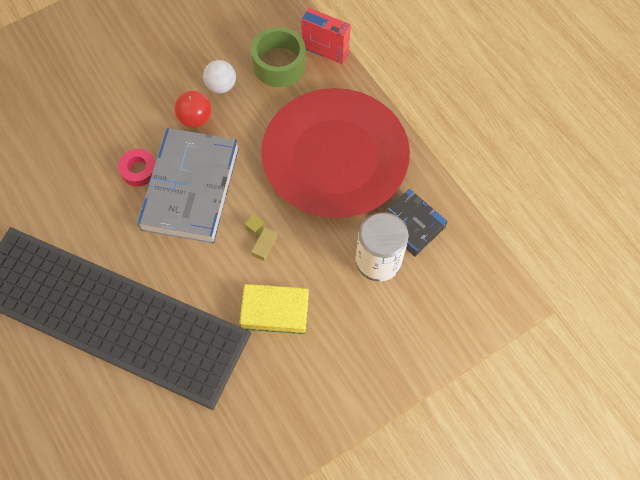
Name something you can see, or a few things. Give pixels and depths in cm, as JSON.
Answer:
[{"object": "block", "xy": [264, 244], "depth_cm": 125.9}, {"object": "plate", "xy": [335, 153], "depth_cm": 134.0}]

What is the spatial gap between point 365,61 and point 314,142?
93.1 centimetres

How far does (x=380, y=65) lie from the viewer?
2.20m

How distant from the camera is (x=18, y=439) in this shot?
1152 millimetres

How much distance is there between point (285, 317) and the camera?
3.926 feet

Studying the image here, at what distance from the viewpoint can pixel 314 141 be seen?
4.426ft

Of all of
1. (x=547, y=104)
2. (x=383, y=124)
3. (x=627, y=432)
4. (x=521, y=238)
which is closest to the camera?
(x=383, y=124)

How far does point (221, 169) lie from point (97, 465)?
0.50 meters

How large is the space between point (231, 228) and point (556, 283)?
3.258 feet

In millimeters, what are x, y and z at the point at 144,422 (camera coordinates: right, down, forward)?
(-260, 271, 1163)

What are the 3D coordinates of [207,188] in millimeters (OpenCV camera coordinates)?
(-184, -84, 1284)

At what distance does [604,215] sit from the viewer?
202.1cm

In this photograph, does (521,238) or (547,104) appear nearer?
(521,238)

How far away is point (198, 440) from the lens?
45.41 inches

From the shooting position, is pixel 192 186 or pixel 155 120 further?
pixel 155 120

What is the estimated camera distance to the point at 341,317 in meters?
1.23

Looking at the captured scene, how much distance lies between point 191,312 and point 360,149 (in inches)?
15.75

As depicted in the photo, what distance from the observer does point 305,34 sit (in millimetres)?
1389
